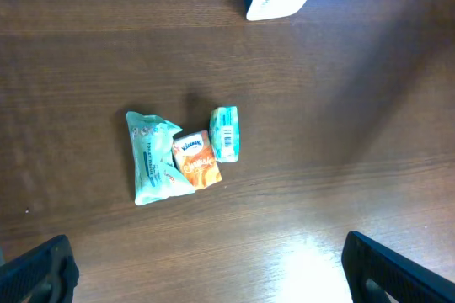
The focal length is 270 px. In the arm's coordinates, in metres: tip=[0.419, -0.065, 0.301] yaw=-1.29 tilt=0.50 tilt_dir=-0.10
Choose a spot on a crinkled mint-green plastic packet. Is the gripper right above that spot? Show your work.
Crinkled mint-green plastic packet: pixel (163, 183)
Spot straight below the gripper: (168, 178)
Gap right in the picture ≈ -0.006 m
Gap up in the picture ≈ -0.007 m
Picture right, in the arm's axes = (cos(yaw), sin(yaw)) = (cos(-1.29), sin(-1.29)) = (0.277, -0.961)
Picture up, in the arm's axes = (-sin(yaw), cos(yaw)) = (0.961, 0.277)
Move = gap right × picture right + gap up × picture up = -0.006 × (0.277, -0.961) + (-0.007) × (0.961, 0.277) = (-0.008, 0.004) m
Goal = tip + move = (0.419, -0.065) + (-0.008, 0.004) = (0.411, -0.061) m
Length of the move = √((-0.008)² + 0.004²) = 0.009 m
Lined up (within 0.02 m)? 0.009 < 0.02, so yes
